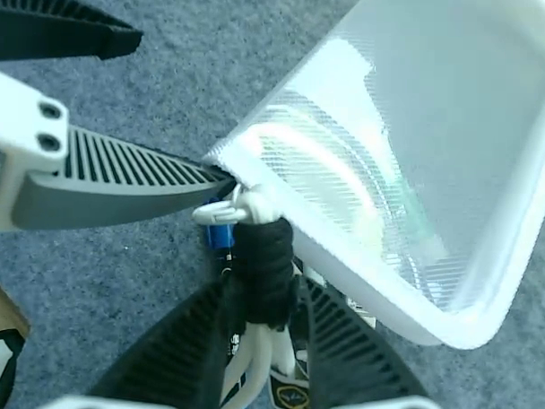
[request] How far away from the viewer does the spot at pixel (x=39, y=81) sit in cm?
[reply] 23.8
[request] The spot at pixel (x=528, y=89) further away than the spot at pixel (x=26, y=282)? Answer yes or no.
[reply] Yes.
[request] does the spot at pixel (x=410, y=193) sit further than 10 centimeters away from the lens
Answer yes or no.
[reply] Yes.
